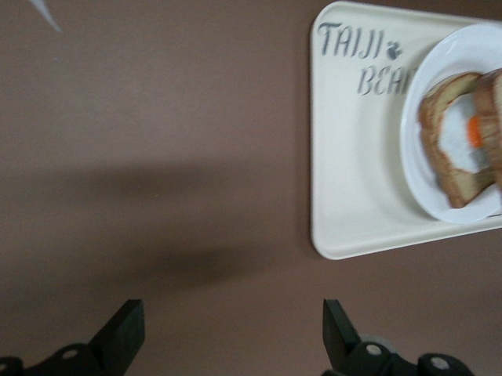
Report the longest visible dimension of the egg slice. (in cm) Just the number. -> 8.2
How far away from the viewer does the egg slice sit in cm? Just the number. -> 34.0
